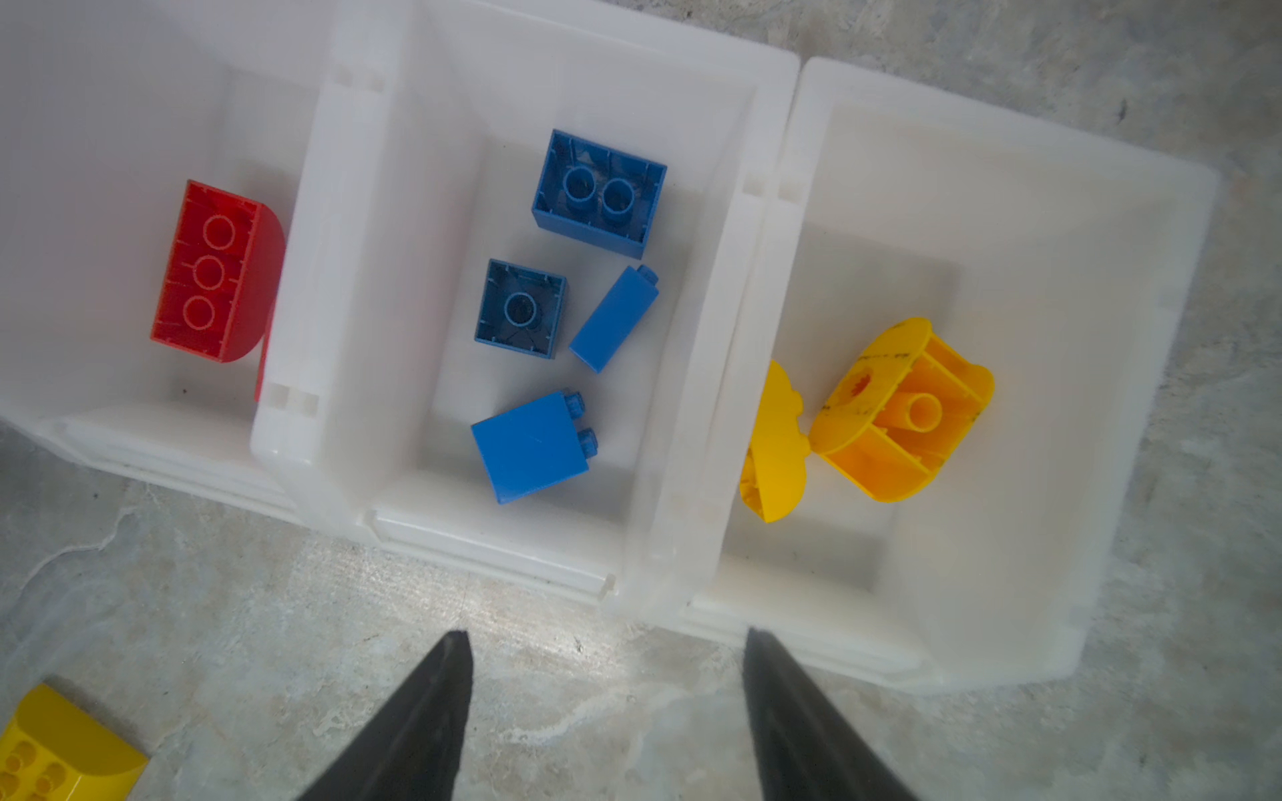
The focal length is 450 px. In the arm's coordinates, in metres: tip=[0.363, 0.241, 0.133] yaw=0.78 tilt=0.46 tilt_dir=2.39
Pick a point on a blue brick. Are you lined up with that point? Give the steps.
Blue brick: pixel (523, 298)
Spot straight below the gripper: (608, 513)
Gap right in the picture ~ -0.035 m
Gap up in the picture ~ 0.088 m
Picture right, in the arm's axes = (cos(yaw), sin(yaw)) = (cos(0.78), sin(0.78)) = (0.711, 0.703)
Picture up, in the arm's axes = (-sin(yaw), cos(yaw)) = (-0.703, 0.711)
Move = gap right * picture right + gap up * picture up = -0.035 * (0.711, 0.703) + 0.088 * (-0.703, 0.711) = (-0.087, 0.038) m
Goal = tip + move = (0.363, 0.241) + (-0.087, 0.038) = (0.276, 0.279) m
Distance to move = sqrt((-0.087)**2 + 0.038**2) = 0.095 m
Lined up (within 0.02 m)? 0.095 >= 0.02, so no
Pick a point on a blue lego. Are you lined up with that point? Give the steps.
Blue lego: pixel (598, 187)
Spot straight below the gripper: (608, 513)
Gap right in the picture ~ -0.004 m
Gap up in the picture ~ 0.132 m
Picture right, in the arm's axes = (cos(yaw), sin(yaw)) = (cos(0.78), sin(0.78)) = (0.711, 0.703)
Picture up, in the arm's axes = (-sin(yaw), cos(yaw)) = (-0.703, 0.711)
Move = gap right * picture right + gap up * picture up = -0.004 * (0.711, 0.703) + 0.132 * (-0.703, 0.711) = (-0.096, 0.091) m
Goal = tip + move = (0.363, 0.241) + (-0.096, 0.091) = (0.267, 0.332) m
Distance to move = sqrt((-0.096)**2 + 0.091**2) = 0.132 m
Lined up (within 0.02 m)? 0.132 >= 0.02, so no
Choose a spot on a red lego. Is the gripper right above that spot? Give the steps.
Red lego: pixel (229, 237)
Spot straight below the gripper: (608, 513)
Gap right in the picture ~ -0.160 m
Gap up in the picture ~ 0.114 m
Picture right, in the arm's axes = (cos(yaw), sin(yaw)) = (cos(0.78), sin(0.78)) = (0.711, 0.703)
Picture up, in the arm's axes = (-sin(yaw), cos(yaw)) = (-0.703, 0.711)
Move = gap right * picture right + gap up * picture up = -0.160 * (0.711, 0.703) + 0.114 * (-0.703, 0.711) = (-0.194, -0.031) m
Goal = tip + move = (0.363, 0.241) + (-0.194, -0.031) = (0.169, 0.210) m
Distance to move = sqrt((-0.194)**2 + (-0.031)**2) = 0.196 m
Lined up (within 0.02 m)? 0.196 >= 0.02, so no
